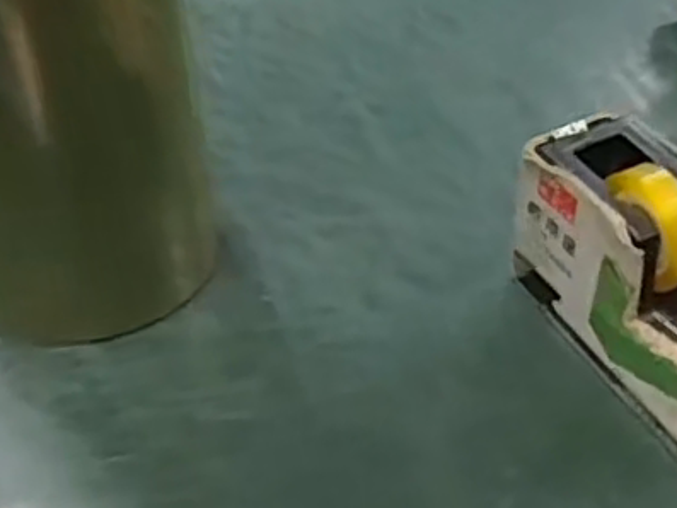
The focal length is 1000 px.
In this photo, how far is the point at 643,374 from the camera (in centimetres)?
38.9

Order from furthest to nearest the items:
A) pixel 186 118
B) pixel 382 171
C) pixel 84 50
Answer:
pixel 382 171 > pixel 186 118 > pixel 84 50

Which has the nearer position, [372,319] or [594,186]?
[594,186]

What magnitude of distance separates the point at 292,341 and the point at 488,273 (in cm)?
9.7

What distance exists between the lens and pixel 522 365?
16.75 inches

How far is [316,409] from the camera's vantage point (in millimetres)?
410

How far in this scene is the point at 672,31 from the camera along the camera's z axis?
2.035 ft

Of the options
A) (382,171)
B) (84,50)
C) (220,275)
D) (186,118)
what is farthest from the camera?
(382,171)

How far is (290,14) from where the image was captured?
0.654m

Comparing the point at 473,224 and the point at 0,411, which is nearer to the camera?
the point at 0,411

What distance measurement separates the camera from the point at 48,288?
1.417ft

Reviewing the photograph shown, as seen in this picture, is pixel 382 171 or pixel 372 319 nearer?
pixel 372 319

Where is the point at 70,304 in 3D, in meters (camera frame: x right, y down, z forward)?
(-0.113, 0.022, 0.438)

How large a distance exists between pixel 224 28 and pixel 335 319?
0.263 m

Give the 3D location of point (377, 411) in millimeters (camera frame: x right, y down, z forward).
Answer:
(17, 65, 409)

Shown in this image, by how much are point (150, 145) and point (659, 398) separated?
0.751 ft

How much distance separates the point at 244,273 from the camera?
0.470 metres

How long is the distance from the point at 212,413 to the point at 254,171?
15.8cm

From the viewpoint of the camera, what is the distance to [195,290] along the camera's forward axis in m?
0.466

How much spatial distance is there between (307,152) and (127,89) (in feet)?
0.506

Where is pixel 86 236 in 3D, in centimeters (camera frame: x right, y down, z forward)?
(-10.4, -0.7, 42.7)

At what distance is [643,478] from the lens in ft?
1.260

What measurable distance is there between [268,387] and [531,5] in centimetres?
34.7
